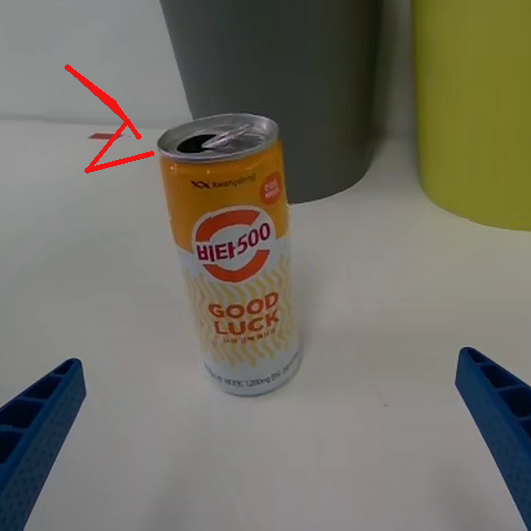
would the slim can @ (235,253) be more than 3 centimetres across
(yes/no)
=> Yes.
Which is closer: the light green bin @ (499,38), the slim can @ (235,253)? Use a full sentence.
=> Comparing how far the light green bin @ (499,38) and the slim can @ (235,253) are from the camera, the nearer is the slim can.
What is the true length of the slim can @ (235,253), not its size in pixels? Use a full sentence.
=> The estimate for the length of the slim can @ (235,253) is 13.7 centimetres.
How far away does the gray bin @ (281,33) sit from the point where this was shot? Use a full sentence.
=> The camera sees the gray bin @ (281,33) at a depth of 36.3 centimetres.
